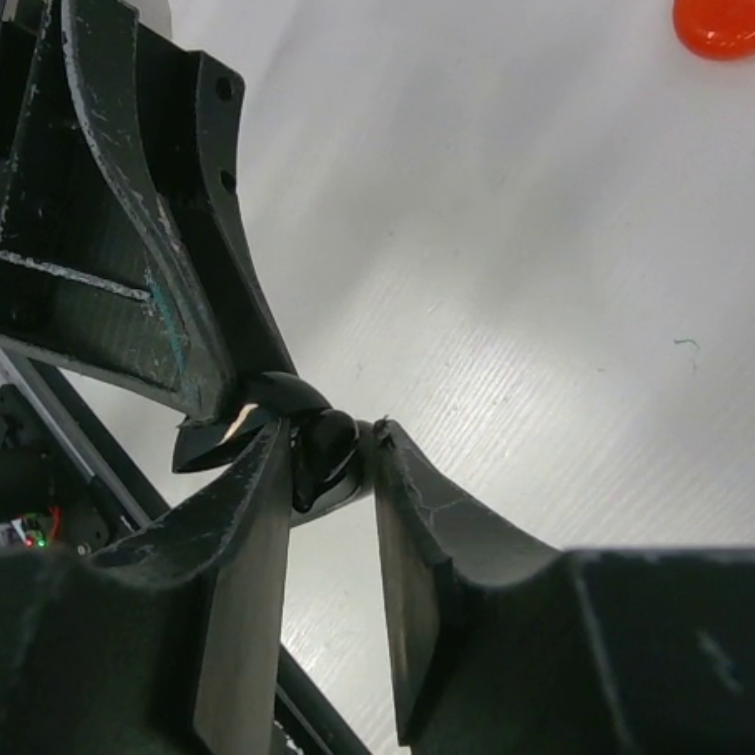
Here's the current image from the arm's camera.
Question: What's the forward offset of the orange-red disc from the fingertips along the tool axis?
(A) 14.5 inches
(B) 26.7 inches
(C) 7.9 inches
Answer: C

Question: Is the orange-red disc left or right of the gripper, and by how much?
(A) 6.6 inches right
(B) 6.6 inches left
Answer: A

